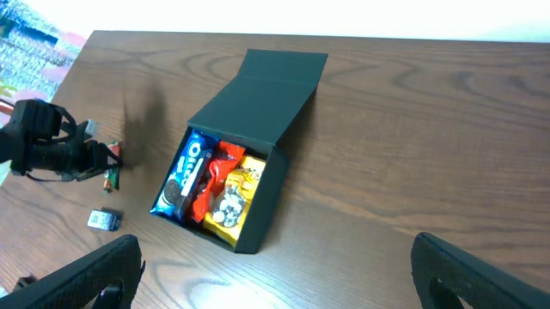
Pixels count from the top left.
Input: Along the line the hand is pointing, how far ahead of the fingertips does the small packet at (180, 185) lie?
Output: 360 mm
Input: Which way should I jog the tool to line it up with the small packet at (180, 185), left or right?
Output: left
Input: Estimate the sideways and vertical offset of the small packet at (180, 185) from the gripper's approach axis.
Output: left by 168 mm; down by 192 mm
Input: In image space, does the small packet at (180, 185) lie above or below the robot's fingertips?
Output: above
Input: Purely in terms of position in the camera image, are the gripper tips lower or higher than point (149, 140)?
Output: lower
